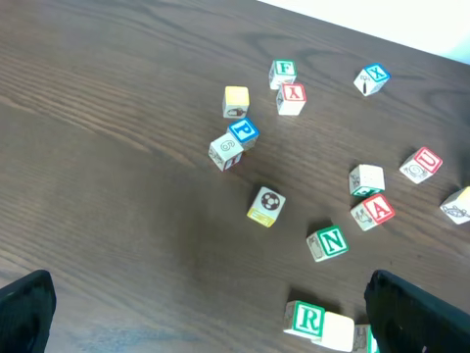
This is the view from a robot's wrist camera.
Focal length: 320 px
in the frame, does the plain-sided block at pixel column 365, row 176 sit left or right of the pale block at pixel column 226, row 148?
Right.
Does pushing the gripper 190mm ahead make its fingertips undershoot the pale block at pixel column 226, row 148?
Yes.
